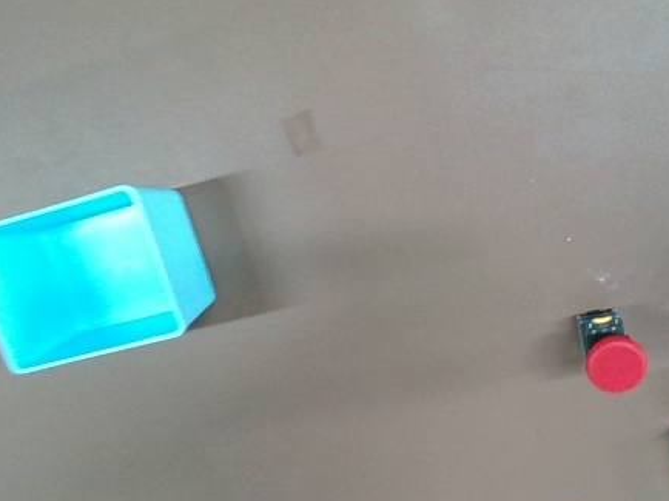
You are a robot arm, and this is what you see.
* **object width the red button:** 37 mm
* **range to the red button:** 383 mm
